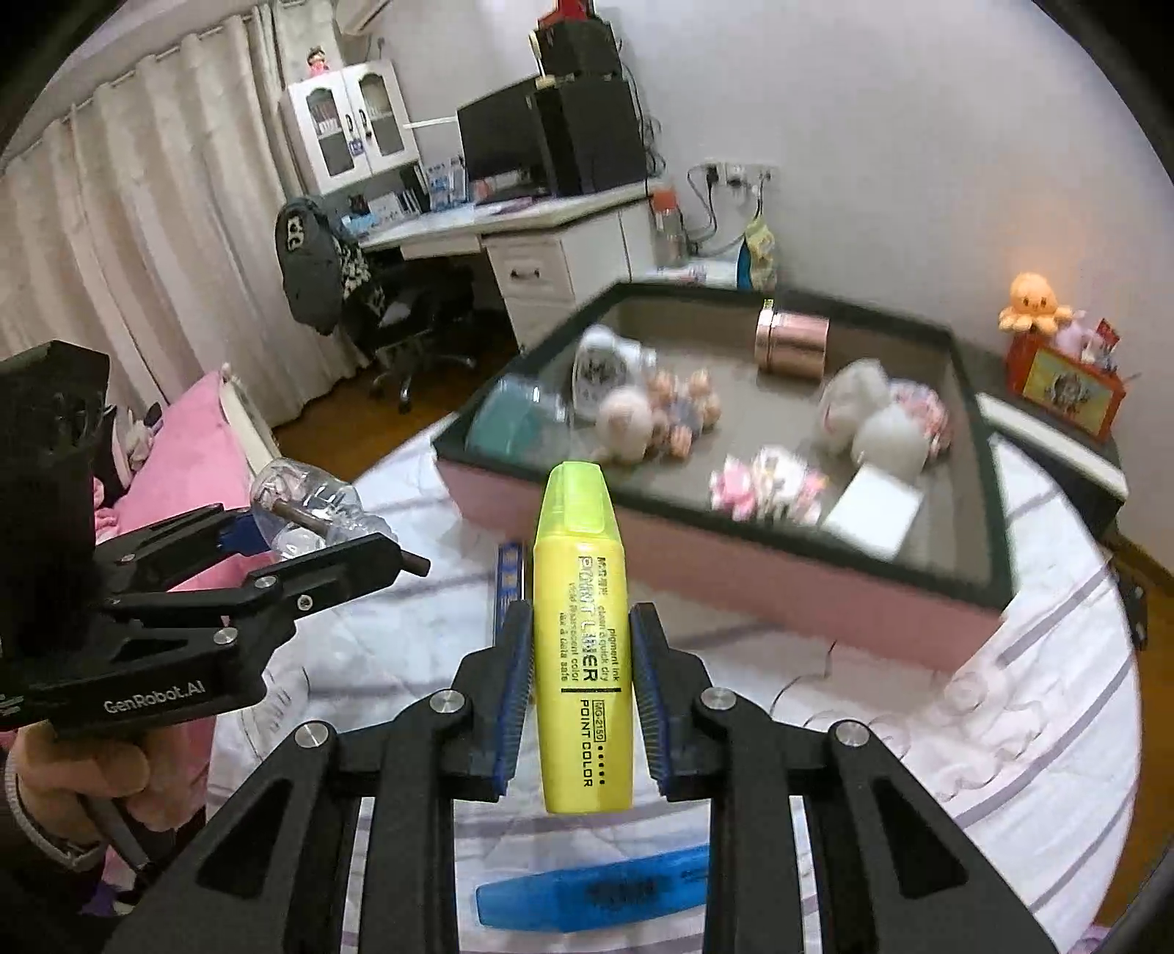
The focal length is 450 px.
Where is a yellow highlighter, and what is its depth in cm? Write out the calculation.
Location: (580, 581)
Opposite edges: (534, 639), (629, 635)
Size in the image = √((629 - 534)² + (639 - 635)²) = 95 px
Physical size ≈ 2.4 cm
Depth = focal length × physical size / size in the image = 450 × 2.4 / 95 = 11.4 cm
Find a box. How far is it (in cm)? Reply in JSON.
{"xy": [931, 604], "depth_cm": 12.4}
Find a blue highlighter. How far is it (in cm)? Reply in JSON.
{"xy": [642, 889], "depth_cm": 11.0}
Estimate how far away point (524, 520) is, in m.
0.228
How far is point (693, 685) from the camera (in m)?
0.087
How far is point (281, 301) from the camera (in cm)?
181.7
